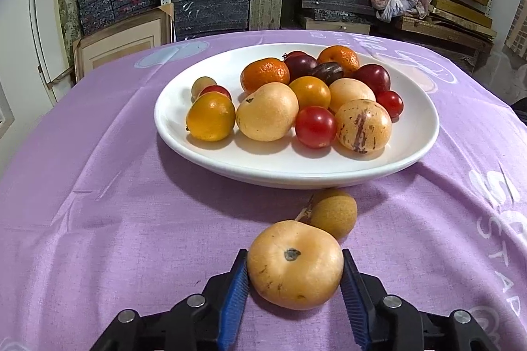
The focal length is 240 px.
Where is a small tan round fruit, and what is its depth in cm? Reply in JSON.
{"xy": [295, 260], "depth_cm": 10.2}
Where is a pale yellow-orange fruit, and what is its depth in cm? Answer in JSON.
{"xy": [266, 114], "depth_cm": 15.6}
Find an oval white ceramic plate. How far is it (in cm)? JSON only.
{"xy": [284, 162], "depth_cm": 17.0}
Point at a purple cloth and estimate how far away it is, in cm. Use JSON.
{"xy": [97, 223], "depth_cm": 13.6}
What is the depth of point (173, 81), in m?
0.20
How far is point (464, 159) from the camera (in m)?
0.20
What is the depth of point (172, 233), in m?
0.14
